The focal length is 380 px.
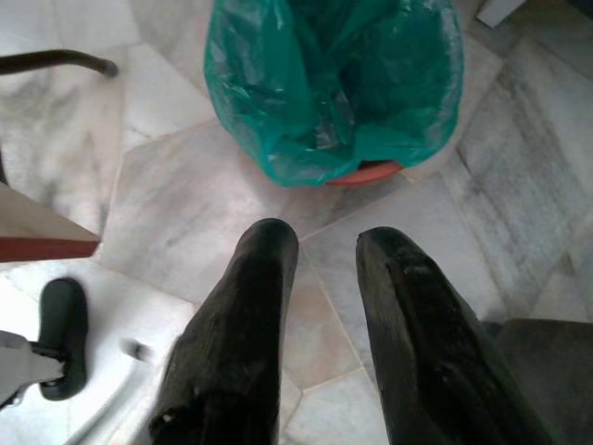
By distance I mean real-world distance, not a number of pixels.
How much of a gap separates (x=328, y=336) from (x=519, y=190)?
0.440 metres

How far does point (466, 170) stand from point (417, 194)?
0.339 feet

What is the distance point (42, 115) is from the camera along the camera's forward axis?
2.051 feet

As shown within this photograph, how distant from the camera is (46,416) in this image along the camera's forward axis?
61.2cm

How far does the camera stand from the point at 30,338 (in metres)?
0.611

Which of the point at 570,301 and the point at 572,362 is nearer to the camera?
the point at 572,362

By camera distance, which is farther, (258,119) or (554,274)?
(554,274)

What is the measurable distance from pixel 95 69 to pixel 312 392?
0.647m

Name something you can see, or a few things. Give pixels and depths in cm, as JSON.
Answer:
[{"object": "bin", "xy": [333, 83], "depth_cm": 60.0}]

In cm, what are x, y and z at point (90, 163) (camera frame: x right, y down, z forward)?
(-34.7, -9.4, 62.9)

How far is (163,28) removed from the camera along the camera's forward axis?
642mm

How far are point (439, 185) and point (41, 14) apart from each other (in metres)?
0.747

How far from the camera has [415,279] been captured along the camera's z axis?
0.219ft

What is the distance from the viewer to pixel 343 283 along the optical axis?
65.5 centimetres

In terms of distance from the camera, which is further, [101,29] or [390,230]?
[101,29]

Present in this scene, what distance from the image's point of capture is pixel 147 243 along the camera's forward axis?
63.2cm

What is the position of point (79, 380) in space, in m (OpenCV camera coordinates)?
(-0.349, 0.260, 0.601)

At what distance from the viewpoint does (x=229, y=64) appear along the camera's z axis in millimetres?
374
